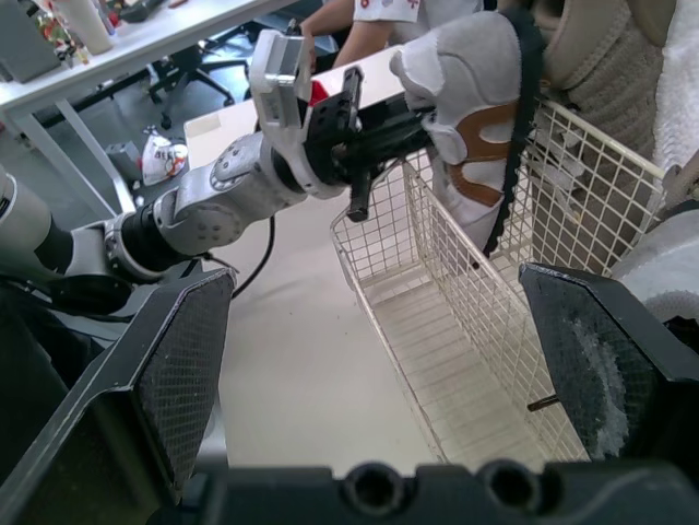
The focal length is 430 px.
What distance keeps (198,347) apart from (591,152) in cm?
23.0

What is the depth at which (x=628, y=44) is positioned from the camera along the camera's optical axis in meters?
0.189

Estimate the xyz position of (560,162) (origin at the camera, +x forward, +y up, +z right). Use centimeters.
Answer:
(24.8, 5.9, 12.5)

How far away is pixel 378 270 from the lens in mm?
431

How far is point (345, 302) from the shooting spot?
1.357ft

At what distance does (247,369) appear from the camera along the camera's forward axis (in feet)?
1.258

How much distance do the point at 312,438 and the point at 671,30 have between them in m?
0.333

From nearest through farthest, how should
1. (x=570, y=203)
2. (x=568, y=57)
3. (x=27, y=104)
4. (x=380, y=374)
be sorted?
1. (x=568, y=57)
2. (x=570, y=203)
3. (x=380, y=374)
4. (x=27, y=104)

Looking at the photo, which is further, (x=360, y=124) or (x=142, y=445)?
(x=360, y=124)

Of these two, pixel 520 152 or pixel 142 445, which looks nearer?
pixel 142 445

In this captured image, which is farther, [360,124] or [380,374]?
[380,374]

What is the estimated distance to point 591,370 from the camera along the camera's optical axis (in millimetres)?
75

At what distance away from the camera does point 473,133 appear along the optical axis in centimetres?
22.3

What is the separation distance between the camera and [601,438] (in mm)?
73

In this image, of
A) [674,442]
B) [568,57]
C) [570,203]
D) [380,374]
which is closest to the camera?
[674,442]

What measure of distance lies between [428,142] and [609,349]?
213mm

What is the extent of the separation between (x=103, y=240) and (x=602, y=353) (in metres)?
0.392

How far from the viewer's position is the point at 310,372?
372 mm

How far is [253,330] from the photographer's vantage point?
410 millimetres

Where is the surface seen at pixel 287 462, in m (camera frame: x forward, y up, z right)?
(0.326, -0.154, -0.047)

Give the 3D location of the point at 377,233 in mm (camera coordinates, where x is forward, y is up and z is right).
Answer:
(461, 32, 31)

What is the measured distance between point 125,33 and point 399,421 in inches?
55.43

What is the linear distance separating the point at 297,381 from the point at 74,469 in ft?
1.059
